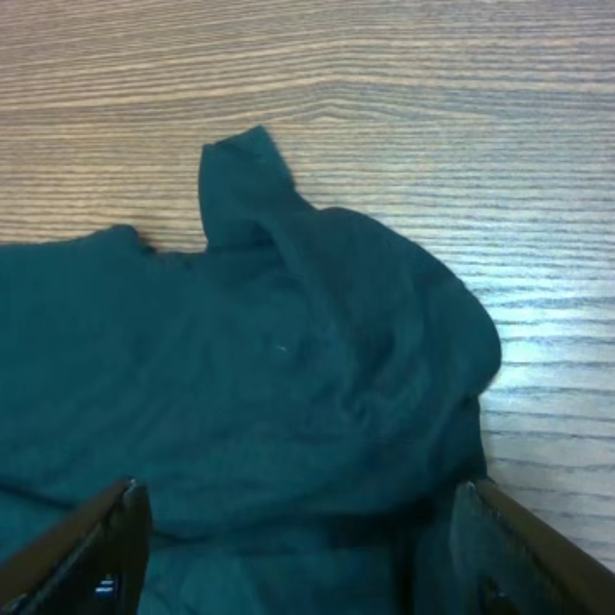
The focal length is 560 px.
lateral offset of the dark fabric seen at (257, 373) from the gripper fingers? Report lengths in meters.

0.021 meters to the left.

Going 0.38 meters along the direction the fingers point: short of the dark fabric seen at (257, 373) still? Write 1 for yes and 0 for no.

0

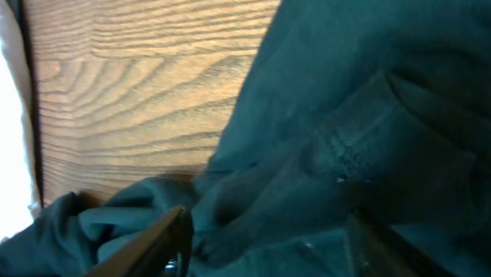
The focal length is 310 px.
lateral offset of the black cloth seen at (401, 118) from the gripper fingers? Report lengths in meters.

0.038 meters to the right.

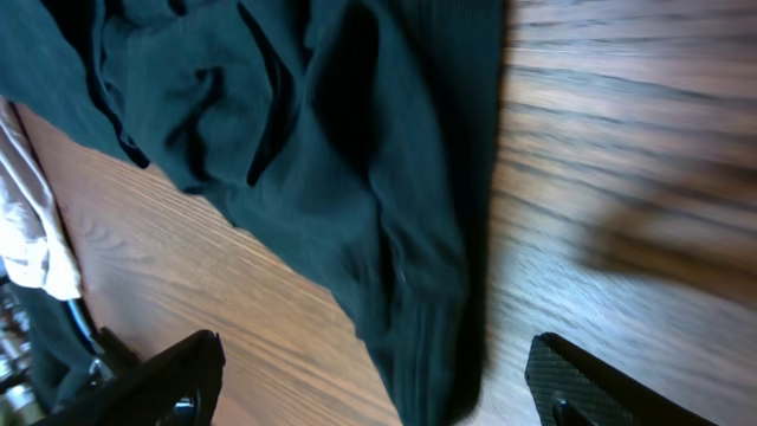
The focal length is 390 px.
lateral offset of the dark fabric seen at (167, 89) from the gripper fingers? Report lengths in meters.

0.071 meters to the left.

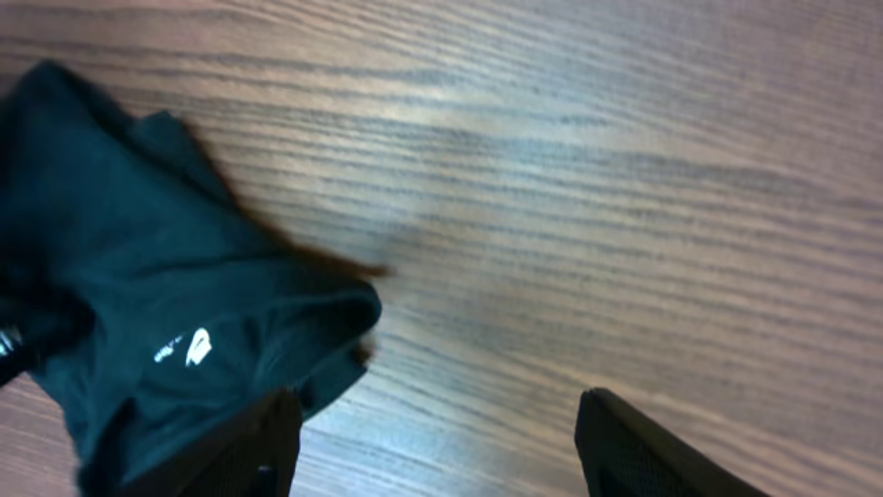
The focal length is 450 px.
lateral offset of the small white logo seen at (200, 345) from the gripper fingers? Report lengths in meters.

0.114 meters to the left.

